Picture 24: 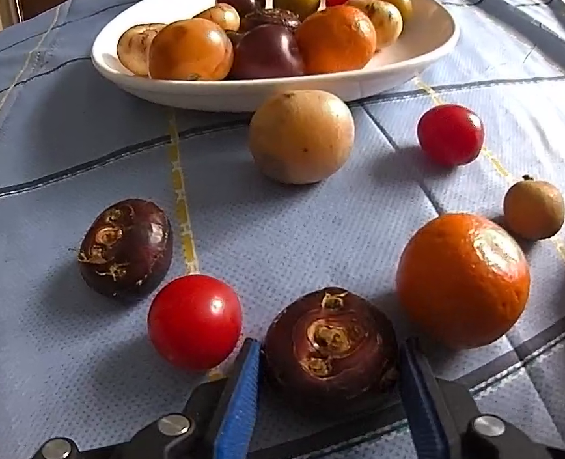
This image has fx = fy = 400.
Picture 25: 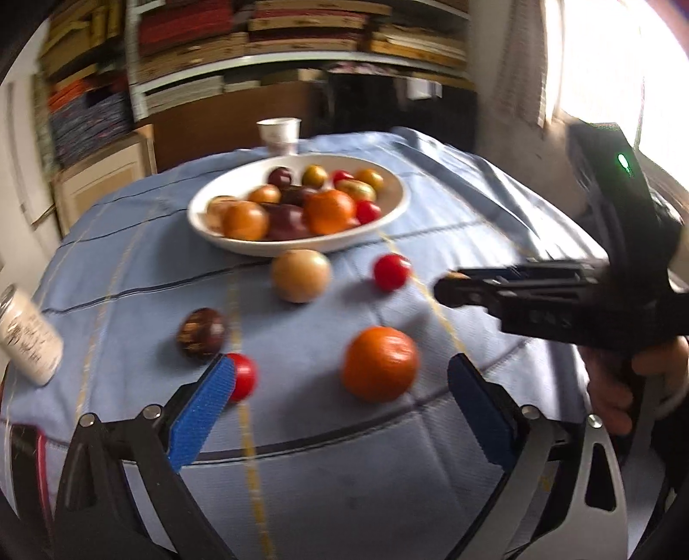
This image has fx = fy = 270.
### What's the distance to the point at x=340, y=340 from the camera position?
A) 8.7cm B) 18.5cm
B) 18.5cm

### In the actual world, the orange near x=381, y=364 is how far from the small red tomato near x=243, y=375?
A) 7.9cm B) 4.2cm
A) 7.9cm

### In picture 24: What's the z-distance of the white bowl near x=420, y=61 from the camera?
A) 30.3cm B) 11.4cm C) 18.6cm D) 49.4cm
C) 18.6cm

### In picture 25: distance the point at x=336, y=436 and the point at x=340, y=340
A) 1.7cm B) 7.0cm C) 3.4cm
B) 7.0cm

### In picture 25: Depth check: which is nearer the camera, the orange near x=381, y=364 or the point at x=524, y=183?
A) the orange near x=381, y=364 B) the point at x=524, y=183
A) the orange near x=381, y=364

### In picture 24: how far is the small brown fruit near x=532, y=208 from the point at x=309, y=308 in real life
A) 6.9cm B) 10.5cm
B) 10.5cm

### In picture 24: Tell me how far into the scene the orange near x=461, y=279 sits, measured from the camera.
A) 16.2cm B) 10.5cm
B) 10.5cm

